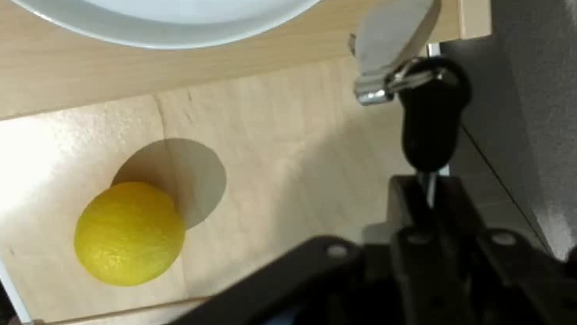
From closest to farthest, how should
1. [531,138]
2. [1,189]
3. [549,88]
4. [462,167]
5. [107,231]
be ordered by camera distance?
[107,231] → [1,189] → [549,88] → [531,138] → [462,167]

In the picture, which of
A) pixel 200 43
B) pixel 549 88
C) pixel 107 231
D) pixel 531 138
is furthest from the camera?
pixel 531 138

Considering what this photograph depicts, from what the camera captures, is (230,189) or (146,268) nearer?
(146,268)

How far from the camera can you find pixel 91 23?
0.318 metres

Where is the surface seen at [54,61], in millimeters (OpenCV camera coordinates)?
(-134, -59, 342)

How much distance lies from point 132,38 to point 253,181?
0.452ft

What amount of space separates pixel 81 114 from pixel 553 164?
40.9 cm

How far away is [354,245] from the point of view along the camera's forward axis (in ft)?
0.402

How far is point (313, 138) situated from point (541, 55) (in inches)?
9.64

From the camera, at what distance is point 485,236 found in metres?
0.129

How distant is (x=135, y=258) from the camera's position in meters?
0.371

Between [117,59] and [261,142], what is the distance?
110 millimetres

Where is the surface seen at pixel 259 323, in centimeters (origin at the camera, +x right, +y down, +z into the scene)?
(-0.5, 2.7, 9.7)

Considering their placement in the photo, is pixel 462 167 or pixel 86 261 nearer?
pixel 86 261

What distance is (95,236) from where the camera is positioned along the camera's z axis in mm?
371

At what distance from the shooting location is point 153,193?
1.279 ft

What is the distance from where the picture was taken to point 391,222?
0.151 meters

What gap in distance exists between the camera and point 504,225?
2.097 feet

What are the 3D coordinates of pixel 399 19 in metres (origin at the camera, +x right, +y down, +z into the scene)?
(0.030, -0.038, 0.151)

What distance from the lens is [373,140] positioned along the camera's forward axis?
399mm

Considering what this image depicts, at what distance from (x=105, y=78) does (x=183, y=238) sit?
0.397 feet

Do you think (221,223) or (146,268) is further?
(221,223)

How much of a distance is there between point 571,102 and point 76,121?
0.381 m
